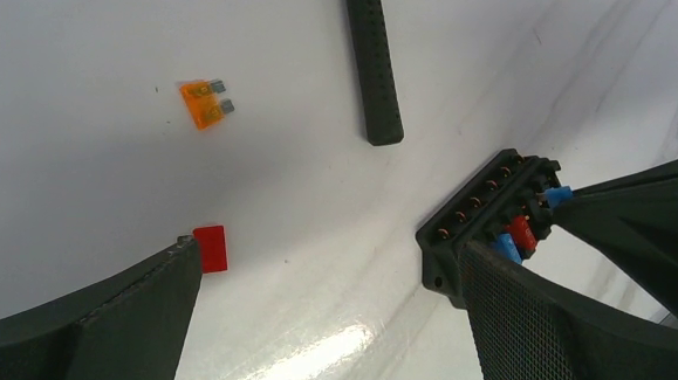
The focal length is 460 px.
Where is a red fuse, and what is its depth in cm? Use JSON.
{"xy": [520, 230], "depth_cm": 23.9}
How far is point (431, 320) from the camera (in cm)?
24.9
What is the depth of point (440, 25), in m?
0.27
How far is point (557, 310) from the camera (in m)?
0.09
